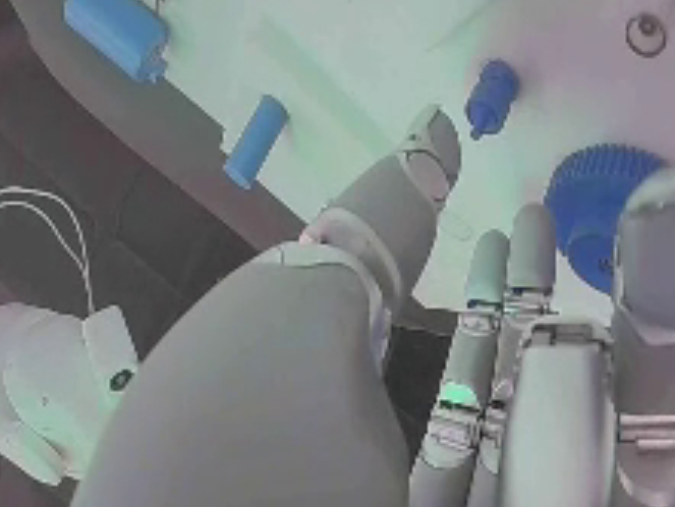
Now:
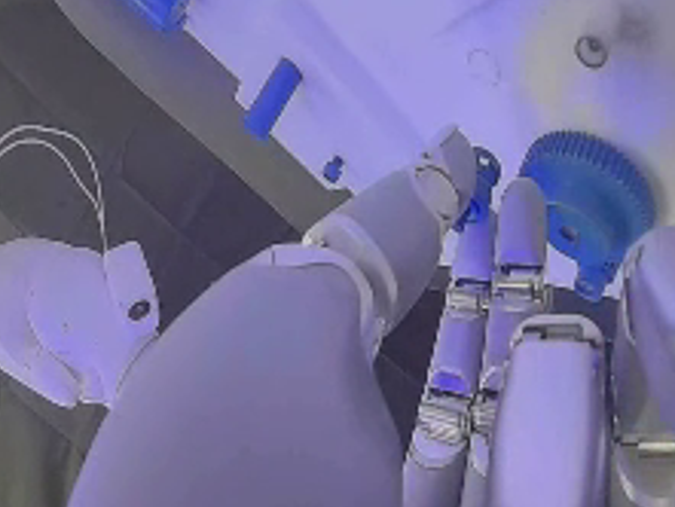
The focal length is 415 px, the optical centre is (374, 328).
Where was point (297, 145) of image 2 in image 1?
[287, 190]
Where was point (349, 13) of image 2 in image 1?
[336, 33]
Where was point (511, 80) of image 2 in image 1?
[531, 91]
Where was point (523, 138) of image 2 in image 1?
[548, 160]
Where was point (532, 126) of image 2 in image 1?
[559, 145]
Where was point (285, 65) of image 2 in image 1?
[268, 103]
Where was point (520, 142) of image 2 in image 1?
[544, 164]
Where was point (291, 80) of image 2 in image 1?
[277, 120]
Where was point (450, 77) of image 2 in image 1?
[457, 96]
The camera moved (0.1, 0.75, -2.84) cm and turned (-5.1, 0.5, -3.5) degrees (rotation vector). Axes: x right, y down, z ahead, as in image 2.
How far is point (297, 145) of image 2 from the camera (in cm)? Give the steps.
Match in image 1: (287, 190)
Lens distortion: too large to triangulate
Depth: about 31.1 cm
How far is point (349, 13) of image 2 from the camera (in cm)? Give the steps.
Match in image 1: (336, 33)
Lens distortion: too large to triangulate
Depth: about 16.6 cm
